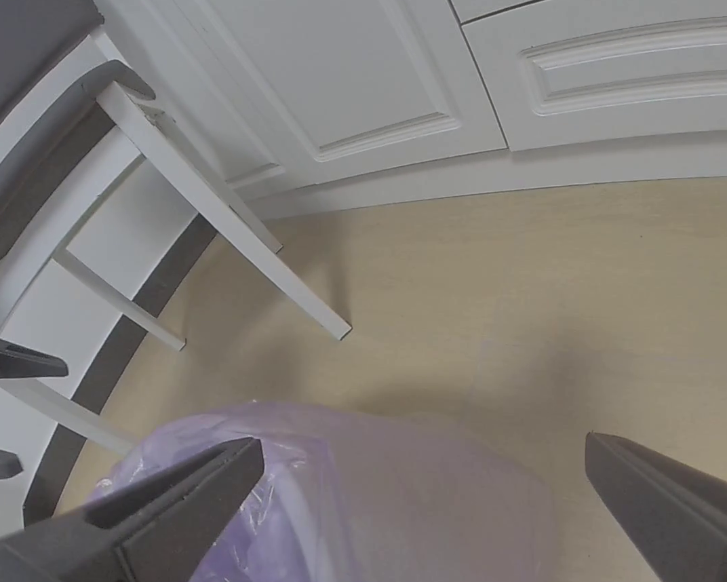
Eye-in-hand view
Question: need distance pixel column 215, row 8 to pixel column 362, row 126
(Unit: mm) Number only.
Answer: 300

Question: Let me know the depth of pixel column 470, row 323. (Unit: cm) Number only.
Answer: 41.1

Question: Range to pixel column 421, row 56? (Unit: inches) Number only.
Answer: 14.8

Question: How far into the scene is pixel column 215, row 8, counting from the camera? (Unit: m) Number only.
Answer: 0.426

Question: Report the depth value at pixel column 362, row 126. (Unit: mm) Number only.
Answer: 519

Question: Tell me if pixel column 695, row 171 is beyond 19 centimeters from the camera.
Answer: yes

